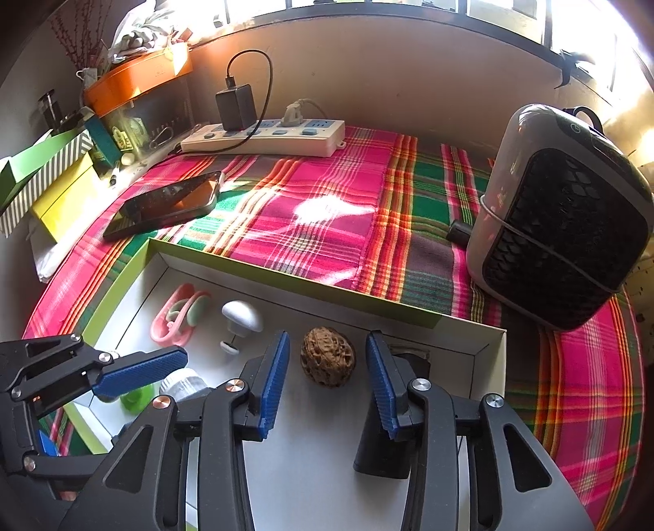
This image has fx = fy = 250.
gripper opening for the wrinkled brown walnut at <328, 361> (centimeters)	2.8
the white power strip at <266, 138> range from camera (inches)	11.0
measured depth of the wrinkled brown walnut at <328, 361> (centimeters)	10.9
